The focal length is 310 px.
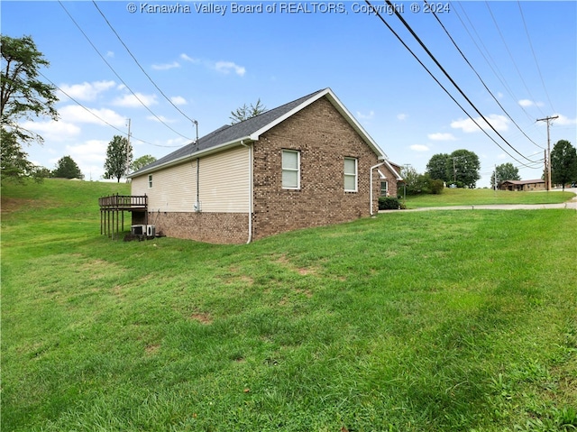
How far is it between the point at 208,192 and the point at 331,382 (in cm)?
1162

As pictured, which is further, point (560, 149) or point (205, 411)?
point (560, 149)

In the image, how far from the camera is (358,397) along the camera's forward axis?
2.51 metres

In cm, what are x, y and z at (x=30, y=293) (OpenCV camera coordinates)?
(-655, 197, 793)

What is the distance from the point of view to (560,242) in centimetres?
639

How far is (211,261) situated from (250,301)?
394 centimetres

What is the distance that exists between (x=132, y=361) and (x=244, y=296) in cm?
201

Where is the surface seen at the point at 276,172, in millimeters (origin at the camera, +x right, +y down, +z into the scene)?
(-452, -1608, 11617)

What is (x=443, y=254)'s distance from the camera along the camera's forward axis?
640 cm

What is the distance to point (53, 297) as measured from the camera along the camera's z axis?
745 cm

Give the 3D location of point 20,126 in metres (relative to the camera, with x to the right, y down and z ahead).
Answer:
(-26.18, -8.71, 30.52)

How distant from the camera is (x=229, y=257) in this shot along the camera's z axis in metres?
8.76

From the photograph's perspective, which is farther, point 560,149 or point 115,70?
point 560,149

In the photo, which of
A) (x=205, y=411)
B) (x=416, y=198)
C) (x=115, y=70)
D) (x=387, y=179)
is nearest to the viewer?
(x=205, y=411)

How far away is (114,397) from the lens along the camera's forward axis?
119 inches

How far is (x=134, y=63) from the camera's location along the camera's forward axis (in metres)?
10.5

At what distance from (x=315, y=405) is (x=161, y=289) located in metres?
5.01

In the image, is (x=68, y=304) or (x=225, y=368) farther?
(x=68, y=304)

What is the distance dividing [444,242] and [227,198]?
7834 mm

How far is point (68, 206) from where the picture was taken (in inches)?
1425

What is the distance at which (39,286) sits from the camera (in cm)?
864

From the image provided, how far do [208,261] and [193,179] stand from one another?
704cm

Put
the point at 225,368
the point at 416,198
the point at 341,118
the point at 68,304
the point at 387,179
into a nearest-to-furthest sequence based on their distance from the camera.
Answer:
the point at 225,368 < the point at 68,304 < the point at 341,118 < the point at 387,179 < the point at 416,198
